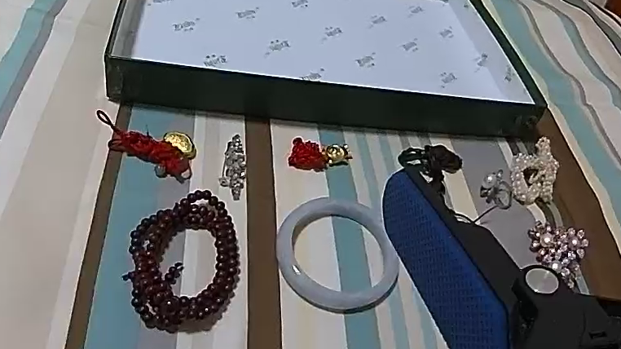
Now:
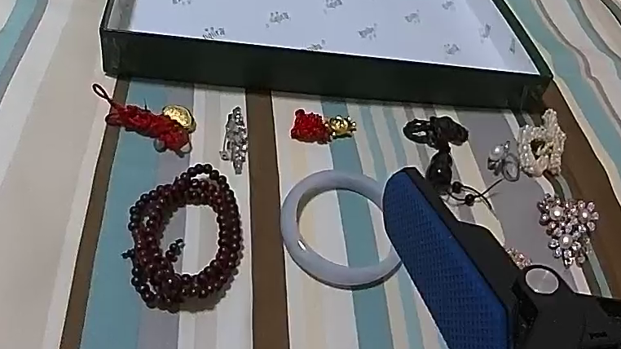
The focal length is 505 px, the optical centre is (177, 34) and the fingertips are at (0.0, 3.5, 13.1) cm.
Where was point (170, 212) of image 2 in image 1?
[169, 236]
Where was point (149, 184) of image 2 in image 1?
[150, 209]
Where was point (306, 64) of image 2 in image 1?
[304, 94]
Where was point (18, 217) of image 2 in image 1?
[21, 240]
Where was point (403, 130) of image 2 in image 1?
[398, 159]
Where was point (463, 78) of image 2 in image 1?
[458, 108]
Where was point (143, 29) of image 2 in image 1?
[146, 57]
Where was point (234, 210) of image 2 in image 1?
[231, 236]
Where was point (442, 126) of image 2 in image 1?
[437, 155]
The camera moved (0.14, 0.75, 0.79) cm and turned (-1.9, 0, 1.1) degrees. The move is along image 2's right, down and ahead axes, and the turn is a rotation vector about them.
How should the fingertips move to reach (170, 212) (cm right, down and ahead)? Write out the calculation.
In image 1: (169, 236)
Lens distortion: small
Without the rotation = (169, 236) rotated by (1.9, 0, -1.1) degrees = (173, 217)
Parallax in y = 217 - 212 = 5 px, too small to triangulate
Estimated depth: about 24.2 cm
Right of the camera: about -0.4 cm
Down from the camera: about 8.9 cm
Offset = (right, down, depth) - fingertips = (-0.4, 8.9, 24.2) - (0.0, 3.5, 13.1) = (-0.4, 5.4, 11.1) cm
Would closing now pinch that exact spot? no
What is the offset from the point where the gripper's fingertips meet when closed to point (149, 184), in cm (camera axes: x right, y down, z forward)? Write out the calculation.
In image 1: (150, 209)
Lens distortion: small
Without the rotation = (150, 209) rotated by (1.9, 0, -1.1) degrees = (153, 191)
Parallax in y = 191 - 184 = 7 px, too small to triangulate
Estimated depth: about 25.5 cm
Right of the camera: about -1.5 cm
Down from the camera: about 7.8 cm
Offset = (right, down, depth) - fingertips = (-1.5, 7.8, 25.5) - (0.0, 3.5, 13.1) = (-1.5, 4.3, 12.4) cm
Would closing now pinch that exact spot? no
